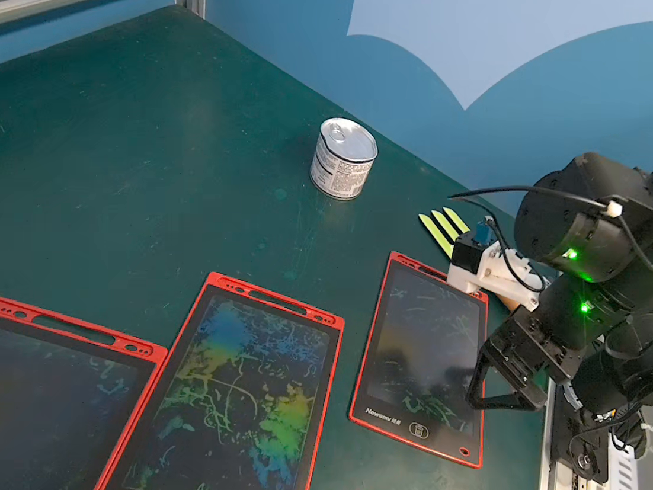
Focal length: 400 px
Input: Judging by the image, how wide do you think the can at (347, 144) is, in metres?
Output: ~0.070 m.
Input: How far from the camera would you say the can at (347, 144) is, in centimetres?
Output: ~48.2 cm.
